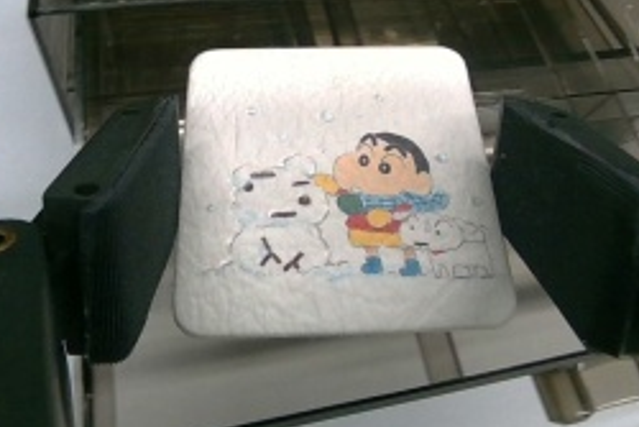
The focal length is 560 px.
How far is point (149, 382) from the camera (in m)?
0.180
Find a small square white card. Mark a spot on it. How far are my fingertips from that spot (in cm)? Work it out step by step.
Where the fingertips would meet: pixel (351, 143), depth ≈ 11.2 cm
Small square white card: pixel (341, 241), depth ≈ 8.8 cm
Forward = object depth - fingertip depth = 8.8 - 11.2 = -2.4 cm
Right of the fingertips ≈ -0.4 cm
Down from the fingertips ≈ 1.5 cm
Straight-line distance = √(forward² + right² + down²) = √((-2.4)² + (-0.4)² + 1.5²) = 2.9 cm
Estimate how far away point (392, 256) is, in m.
0.087
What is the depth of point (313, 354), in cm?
19.1
